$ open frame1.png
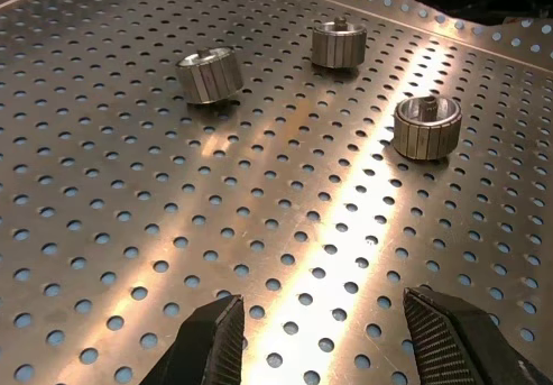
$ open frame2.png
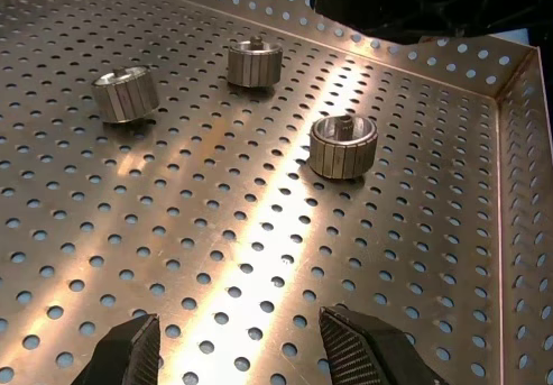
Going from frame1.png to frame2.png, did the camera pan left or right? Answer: right
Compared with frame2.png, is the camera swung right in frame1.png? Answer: no
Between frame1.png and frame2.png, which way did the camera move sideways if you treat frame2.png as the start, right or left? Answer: left
